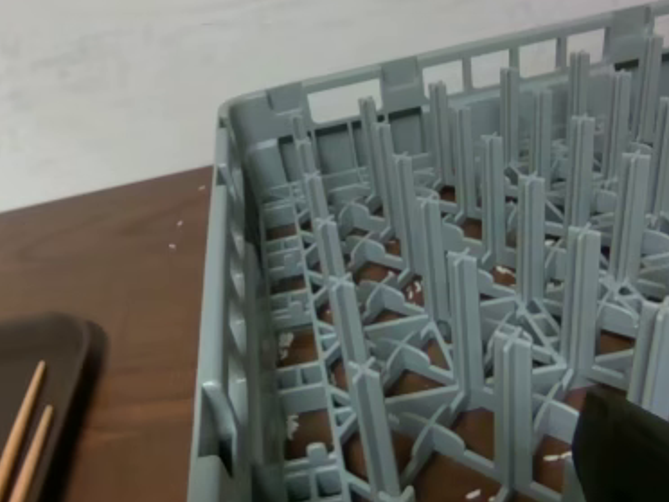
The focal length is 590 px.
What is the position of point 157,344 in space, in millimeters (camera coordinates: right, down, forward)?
(-117, 62, 377)

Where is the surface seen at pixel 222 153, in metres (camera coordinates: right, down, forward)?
(-0.073, -0.063, 0.370)

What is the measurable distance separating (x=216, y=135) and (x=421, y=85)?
6.96 inches

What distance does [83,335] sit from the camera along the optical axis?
377 mm

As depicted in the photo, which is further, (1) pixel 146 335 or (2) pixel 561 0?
(2) pixel 561 0

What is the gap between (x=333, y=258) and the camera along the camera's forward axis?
0.969 feet

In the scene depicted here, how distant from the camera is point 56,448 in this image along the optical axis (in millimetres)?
310

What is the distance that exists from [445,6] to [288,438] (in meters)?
0.431

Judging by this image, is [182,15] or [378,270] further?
[182,15]

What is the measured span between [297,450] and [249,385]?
6.2cm

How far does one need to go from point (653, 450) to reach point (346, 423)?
0.219 m

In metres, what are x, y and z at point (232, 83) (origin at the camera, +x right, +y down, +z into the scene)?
(-0.100, -0.164, 0.560)

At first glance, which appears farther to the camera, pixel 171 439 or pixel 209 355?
pixel 171 439

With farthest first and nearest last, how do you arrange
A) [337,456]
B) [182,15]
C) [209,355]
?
1. [182,15]
2. [337,456]
3. [209,355]

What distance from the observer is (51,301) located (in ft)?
1.439

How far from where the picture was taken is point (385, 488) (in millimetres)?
241

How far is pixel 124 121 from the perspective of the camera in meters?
0.565

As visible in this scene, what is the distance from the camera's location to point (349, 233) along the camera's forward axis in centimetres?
44.3

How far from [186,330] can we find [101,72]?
0.982 feet

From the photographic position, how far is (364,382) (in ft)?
0.674

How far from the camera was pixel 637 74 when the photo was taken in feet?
1.574

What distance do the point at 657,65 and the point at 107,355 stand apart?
18.01 inches

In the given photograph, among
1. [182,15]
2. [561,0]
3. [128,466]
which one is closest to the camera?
[128,466]
